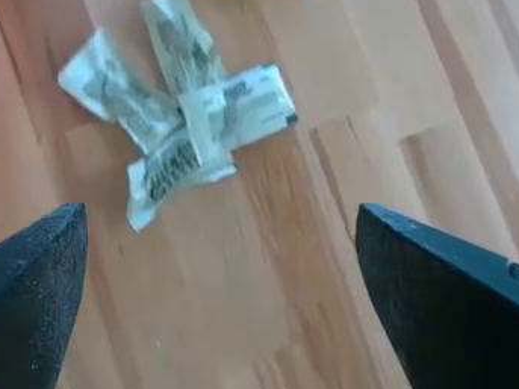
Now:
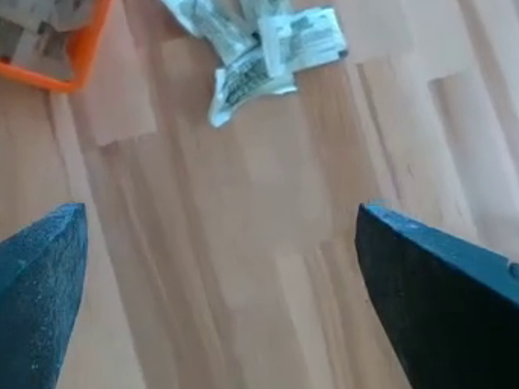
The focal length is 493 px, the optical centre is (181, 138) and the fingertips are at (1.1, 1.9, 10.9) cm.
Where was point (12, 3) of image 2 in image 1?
out of view
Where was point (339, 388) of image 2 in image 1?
out of view
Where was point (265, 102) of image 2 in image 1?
[198, 191]
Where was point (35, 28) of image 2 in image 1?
out of view
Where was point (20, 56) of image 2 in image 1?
out of view
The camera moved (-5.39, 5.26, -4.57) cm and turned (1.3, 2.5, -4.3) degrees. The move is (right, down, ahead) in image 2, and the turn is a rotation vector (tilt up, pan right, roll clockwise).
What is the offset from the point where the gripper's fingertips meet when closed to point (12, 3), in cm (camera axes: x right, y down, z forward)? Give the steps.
Match in image 1: out of view, so can't triangulate
Depth ~ 24.2 cm
Right of the camera = (x - centre x) * depth / focal length = (12 - 181) * 24.2 / 493 = -8.3 cm
Down from the camera = (y - centre y) * depth / focal length = (3 - 138) * 24.2 / 493 = -6.6 cm
Offset = (right, down, depth) - fingertips = (-8.3, -6.6, 24.2) - (1.1, 1.9, 10.9) = (-9.4, -8.5, 13.3) cm
Would the fingertips close on that exact spot? no
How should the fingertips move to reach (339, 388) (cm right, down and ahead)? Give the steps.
Match in image 1: out of view, so can't triangulate
Depth ~ 27.7 cm
Right of the camera ~ 9.0 cm
Down from the camera ~ 14.2 cm
Offset = (right, down, depth) - fingertips = (9.0, 14.2, 27.7) - (1.1, 1.9, 10.9) = (7.9, 12.3, 16.8) cm
Would the fingertips close on that exact spot? no
